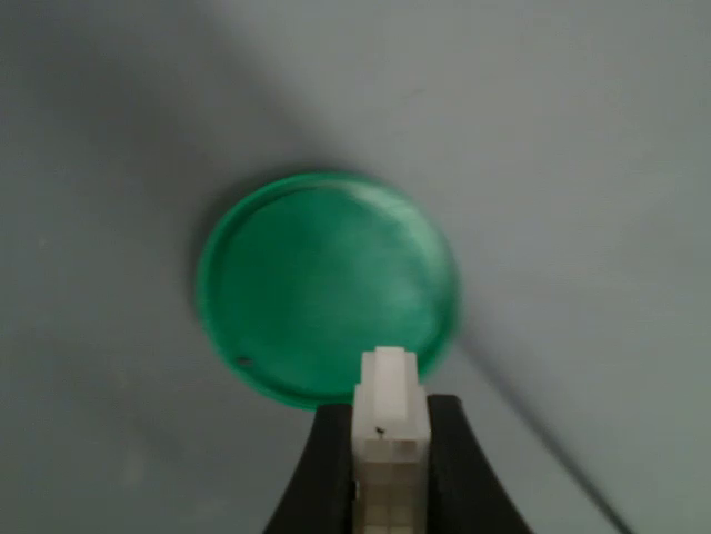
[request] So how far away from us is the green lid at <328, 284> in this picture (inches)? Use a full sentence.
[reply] From where the picture was taken, the green lid at <328, 284> is about 9.0 in away.
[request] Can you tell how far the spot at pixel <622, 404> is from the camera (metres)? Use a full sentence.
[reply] From the lens, the spot at pixel <622, 404> is about 0.249 m away.
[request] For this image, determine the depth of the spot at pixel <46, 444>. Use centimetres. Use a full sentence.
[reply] The camera sees the spot at pixel <46, 444> at a depth of 24.9 cm.
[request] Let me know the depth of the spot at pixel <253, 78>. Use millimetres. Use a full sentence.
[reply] The spot at pixel <253, 78> appears at a camera distance of 209 mm.
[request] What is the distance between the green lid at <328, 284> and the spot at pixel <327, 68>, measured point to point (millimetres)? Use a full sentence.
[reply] Going straight from the green lid at <328, 284> to the spot at pixel <327, 68> covers 70 mm.
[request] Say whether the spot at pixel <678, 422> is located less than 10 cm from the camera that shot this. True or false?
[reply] False.
